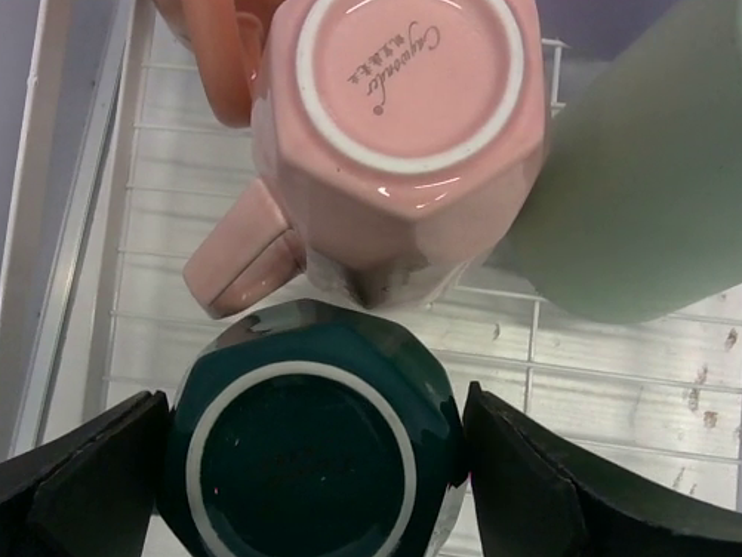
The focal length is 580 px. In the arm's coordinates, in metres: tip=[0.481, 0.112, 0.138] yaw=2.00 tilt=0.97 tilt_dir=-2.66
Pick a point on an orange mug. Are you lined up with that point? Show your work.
Orange mug: at (219, 15)
Going straight down, the gripper lands at: (310, 433)
Gap right in the image ≈ -0.027 m
Gap up in the image ≈ 0.118 m
Image right, in the arm's axes = (cos(yaw), sin(yaw)) = (cos(2.00), sin(2.00)) = (-0.416, 0.909)
Image up, in the arm's axes = (-sin(yaw), cos(yaw)) = (-0.909, -0.416)
Move = gap right * image right + gap up * image up = -0.027 * (-0.416, 0.909) + 0.118 * (-0.909, -0.416) = (-0.096, -0.074) m
New position = tip + move = (0.481, 0.112) + (-0.096, -0.074) = (0.385, 0.038) m
Length of the move = sqrt((-0.096)^2 + (-0.074)^2) = 0.121 m
Lined up (within 0.02 m)? 0.121 >= 0.02, so no
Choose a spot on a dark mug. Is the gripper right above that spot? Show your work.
Dark mug: at (311, 489)
Going straight down, the gripper lands at: (310, 433)
Gap right in the image ≈ 0.004 m
Gap up in the image ≈ -0.011 m
Image right, in the arm's axes = (cos(yaw), sin(yaw)) = (cos(2.00), sin(2.00)) = (-0.416, 0.909)
Image up, in the arm's axes = (-sin(yaw), cos(yaw)) = (-0.909, -0.416)
Move = gap right * image right + gap up * image up = 0.004 * (-0.416, 0.909) + (-0.011) * (-0.909, -0.416) = (0.008, 0.008) m
New position = tip + move = (0.481, 0.112) + (0.008, 0.008) = (0.489, 0.120) m
Length of the move = sqrt(0.008^2 + 0.008^2) = 0.011 m
Lined up (within 0.02 m)? 0.011 < 0.02, so yes
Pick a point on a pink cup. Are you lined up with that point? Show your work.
Pink cup: at (400, 114)
Going straight down, the gripper lands at: (310, 433)
Gap right in the image ≈ 0.023 m
Gap up in the image ≈ 0.067 m
Image right, in the arm's axes = (cos(yaw), sin(yaw)) = (cos(2.00), sin(2.00)) = (-0.416, 0.909)
Image up, in the arm's axes = (-sin(yaw), cos(yaw)) = (-0.909, -0.416)
Move = gap right * image right + gap up * image up = 0.023 * (-0.416, 0.909) + 0.067 * (-0.909, -0.416) = (-0.070, -0.007) m
New position = tip + move = (0.481, 0.112) + (-0.070, -0.007) = (0.411, 0.105) m
Length of the move = sqrt((-0.070)^2 + (-0.007)^2) = 0.070 m
Lined up (within 0.02 m)? 0.070 >= 0.02, so no
